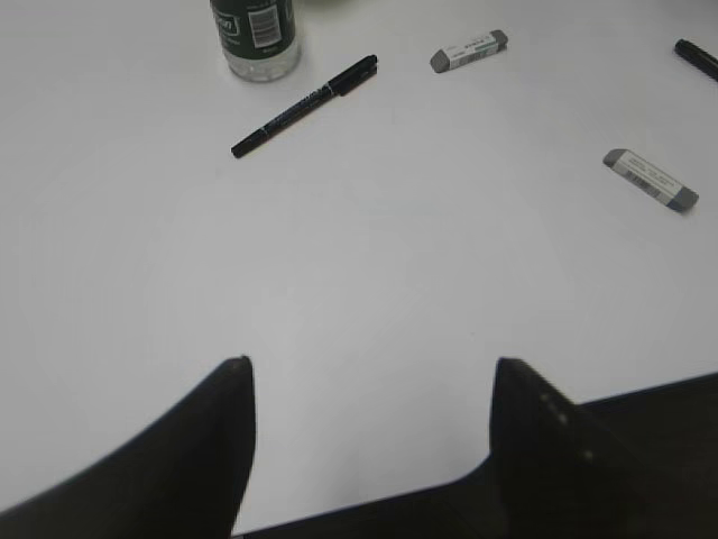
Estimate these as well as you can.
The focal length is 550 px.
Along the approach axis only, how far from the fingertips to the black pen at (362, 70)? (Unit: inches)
14.2 in.

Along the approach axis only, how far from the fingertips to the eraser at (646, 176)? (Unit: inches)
11.2 in.

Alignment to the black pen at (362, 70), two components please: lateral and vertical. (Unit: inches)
Left 0.1 in and up 1.9 in.

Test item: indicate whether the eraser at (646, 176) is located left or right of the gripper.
Right.

